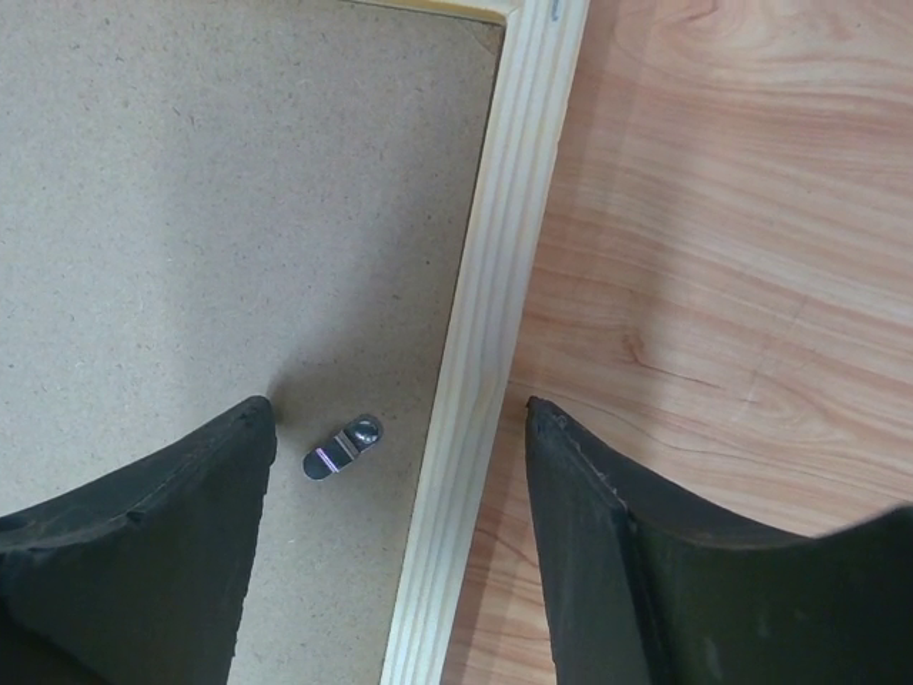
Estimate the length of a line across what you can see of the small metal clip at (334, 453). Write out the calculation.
Physical size: about 2.3 cm
Opposite edges: (306, 475), (378, 421)
Size in pixels = sqrt((378 - 306)^2 + (475 - 421)^2) = 90 px
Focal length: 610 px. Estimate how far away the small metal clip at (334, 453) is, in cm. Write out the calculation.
Depth = focal length * physical size / size in pixels = 610 * 2.3 / 90 = 15.6 cm
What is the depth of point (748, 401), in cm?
14.4
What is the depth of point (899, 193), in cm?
12.9
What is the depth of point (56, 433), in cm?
16.4
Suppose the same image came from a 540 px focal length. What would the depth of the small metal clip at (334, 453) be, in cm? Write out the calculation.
Depth = focal length * physical size / size in pixels = 540 * 2.3 / 90 = 13.8 cm
